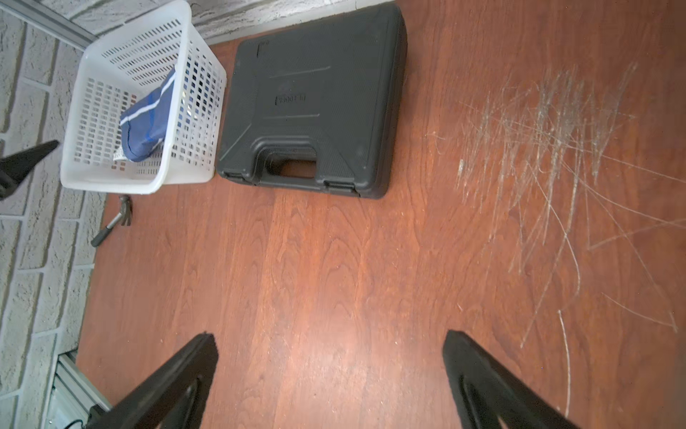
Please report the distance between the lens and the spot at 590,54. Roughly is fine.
22 cm.
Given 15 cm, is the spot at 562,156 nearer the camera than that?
No.
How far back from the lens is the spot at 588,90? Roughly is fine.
22 cm.
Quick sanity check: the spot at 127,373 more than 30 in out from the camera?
No.
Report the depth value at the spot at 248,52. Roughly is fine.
33 cm.
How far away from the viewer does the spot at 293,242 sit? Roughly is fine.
34 cm.
